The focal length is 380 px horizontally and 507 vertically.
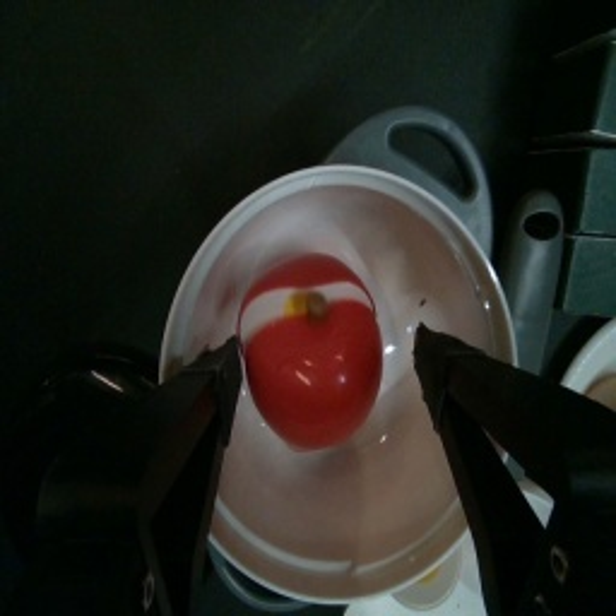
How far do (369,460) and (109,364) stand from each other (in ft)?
0.39

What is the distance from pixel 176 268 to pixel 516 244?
0.13 meters

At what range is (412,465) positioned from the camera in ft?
0.51

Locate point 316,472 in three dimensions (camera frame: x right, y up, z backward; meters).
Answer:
(0.004, -0.053, -0.163)

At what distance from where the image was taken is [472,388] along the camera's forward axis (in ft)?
0.34

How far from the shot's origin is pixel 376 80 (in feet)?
0.51

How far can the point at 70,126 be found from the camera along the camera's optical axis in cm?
15.5

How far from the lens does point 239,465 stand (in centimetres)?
15.0

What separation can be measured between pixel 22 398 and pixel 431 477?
18.2 centimetres

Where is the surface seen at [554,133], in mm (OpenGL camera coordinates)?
(90, 48, -137)

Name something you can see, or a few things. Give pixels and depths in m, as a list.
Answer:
- pot (458, 268): 0.122 m

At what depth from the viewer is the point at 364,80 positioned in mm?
155

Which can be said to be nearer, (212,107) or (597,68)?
(597,68)

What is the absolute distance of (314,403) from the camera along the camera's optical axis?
120 mm

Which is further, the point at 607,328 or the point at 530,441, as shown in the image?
the point at 607,328

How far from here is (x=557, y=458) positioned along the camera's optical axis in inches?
2.88

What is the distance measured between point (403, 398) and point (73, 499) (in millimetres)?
130

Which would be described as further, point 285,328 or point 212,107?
point 212,107
